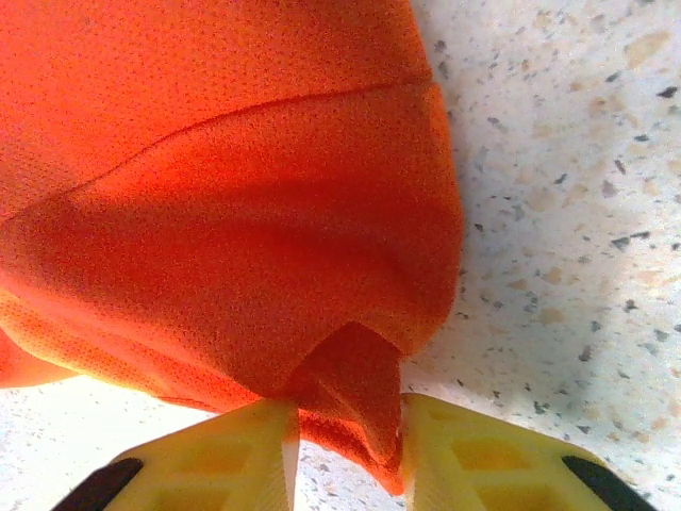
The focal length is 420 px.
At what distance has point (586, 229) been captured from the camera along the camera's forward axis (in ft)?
0.240

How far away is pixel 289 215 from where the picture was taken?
0.283ft

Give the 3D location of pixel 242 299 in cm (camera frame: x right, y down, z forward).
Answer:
(-2.2, 0.9, 9.0)

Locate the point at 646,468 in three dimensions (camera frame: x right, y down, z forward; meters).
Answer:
(0.063, 0.043, 0.085)

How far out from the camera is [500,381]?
9.3 cm

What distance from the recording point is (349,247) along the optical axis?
0.084m

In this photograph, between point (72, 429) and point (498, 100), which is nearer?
point (498, 100)

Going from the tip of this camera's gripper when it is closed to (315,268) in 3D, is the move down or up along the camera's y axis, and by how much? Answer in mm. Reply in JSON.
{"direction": "up", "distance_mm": 33}

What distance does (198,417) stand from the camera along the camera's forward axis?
157 mm

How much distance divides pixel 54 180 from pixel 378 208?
8.3 cm

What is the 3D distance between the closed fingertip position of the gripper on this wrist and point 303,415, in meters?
0.021

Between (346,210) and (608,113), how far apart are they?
0.154 feet

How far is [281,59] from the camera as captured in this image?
7.5 cm

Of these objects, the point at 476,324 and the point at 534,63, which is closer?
the point at 534,63

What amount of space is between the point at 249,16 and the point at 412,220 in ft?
0.156

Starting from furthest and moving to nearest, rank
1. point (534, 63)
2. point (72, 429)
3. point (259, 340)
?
point (72, 429), point (259, 340), point (534, 63)

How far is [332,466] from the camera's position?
13.2cm

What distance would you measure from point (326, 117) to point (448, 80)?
0.023 meters

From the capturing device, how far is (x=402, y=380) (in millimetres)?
105

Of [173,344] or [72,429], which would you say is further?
[72,429]

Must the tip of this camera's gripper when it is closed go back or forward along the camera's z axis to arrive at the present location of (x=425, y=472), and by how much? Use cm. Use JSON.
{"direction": "back", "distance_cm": 2.7}

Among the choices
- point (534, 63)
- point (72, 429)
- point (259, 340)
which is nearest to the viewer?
point (534, 63)

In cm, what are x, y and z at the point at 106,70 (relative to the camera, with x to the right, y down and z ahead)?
(-5.0, -4.0, 8.7)

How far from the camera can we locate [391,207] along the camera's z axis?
0.081m

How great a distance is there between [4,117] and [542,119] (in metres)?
0.121

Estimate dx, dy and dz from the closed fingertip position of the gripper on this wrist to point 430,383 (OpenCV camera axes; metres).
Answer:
(0.020, -0.004, 0.009)

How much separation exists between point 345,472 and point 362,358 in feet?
0.201
